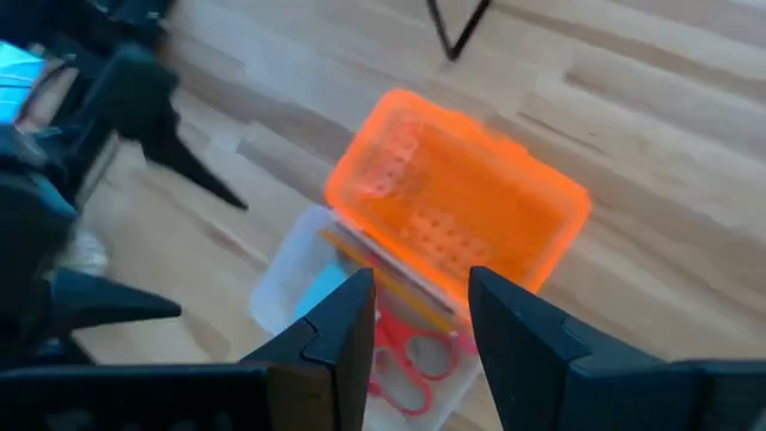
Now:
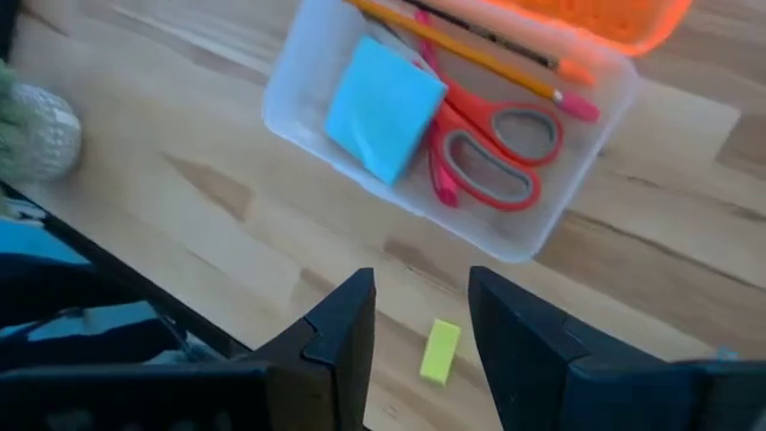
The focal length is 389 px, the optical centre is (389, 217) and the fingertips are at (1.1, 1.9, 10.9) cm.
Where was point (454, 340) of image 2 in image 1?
out of view
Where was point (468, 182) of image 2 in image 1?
[385, 389]
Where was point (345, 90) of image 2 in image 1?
[311, 295]
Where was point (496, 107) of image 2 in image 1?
[411, 332]
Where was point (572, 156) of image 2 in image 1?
[459, 376]
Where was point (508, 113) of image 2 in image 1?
[418, 339]
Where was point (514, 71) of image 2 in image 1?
[426, 310]
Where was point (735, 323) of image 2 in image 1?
out of view
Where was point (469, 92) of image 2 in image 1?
[395, 318]
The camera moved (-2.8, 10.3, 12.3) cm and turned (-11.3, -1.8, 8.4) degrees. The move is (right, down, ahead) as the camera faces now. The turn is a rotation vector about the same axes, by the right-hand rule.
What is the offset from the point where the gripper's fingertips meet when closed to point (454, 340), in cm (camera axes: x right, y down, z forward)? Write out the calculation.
Match in image 1: out of view, so can't triangulate
Depth ~ 28.2 cm
Right of the camera = (x - centre x) * depth / focal length = (454 - 389) * 28.2 / 389 = 4.7 cm
Down from the camera = (y - centre y) * depth / focal length = (340 - 217) * 28.2 / 389 = 8.9 cm
Offset = (right, down, depth) - fingertips = (4.7, 8.9, 28.2) - (1.1, 1.9, 10.9) = (3.6, 7.0, 17.3) cm
Would the fingertips close on that exact spot? no
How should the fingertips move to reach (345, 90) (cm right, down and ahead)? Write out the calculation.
Match in image 1: (311, 295)
Lens distortion: small
Corrected for the turn = (311, 295) rotated by (11.3, 1.8, -8.4) degrees = (332, 227)
Shift in y = 227 - 90 = 137 px
Pixels from centre = 227 - 217 = 10 px
Depth = (focal length * move down - pixels from centre * move ahead) / shift = (389 * 10.3 - 10 * 12.3) / 137 = (4006.7 - 123) / 137 = 3883.7 / 137 = 28.3 cm
Right of the camera = (x - centre x) * depth / focal length = (345 - 389) * 28.3 / 389 = -3.2 cm
Down from the camera = (y - centre y) * depth / focal length = (90 - 217) * 28.3 / 389 = -9.2 cm
Offset = (right, down, depth) - fingertips = (-3.2, -9.2, 28.3) - (1.1, 1.9, 10.9) = (-4.3, -11.1, 17.4) cm
Would the fingertips close on that exact spot? no
